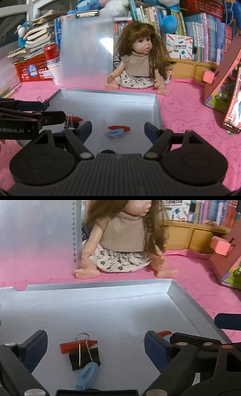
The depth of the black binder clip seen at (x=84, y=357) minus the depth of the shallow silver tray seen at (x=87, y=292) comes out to -9.0 centimetres.
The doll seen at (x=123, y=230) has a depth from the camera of 40.1 centimetres.
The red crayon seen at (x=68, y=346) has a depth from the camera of 23.2 centimetres.
